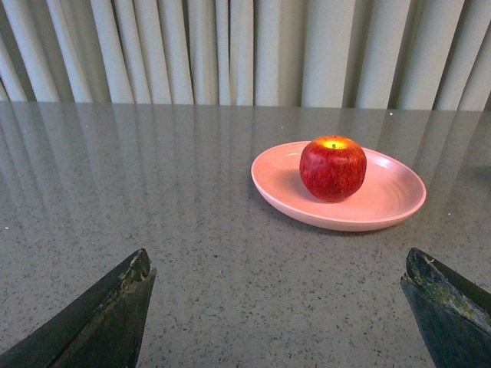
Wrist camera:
From the wrist camera's view, which side of the apple faces toward the gripper: left or right?
left
If the camera image were accidentally flipped horizontally twice, which side of the gripper would the apple be on, right or left?
right
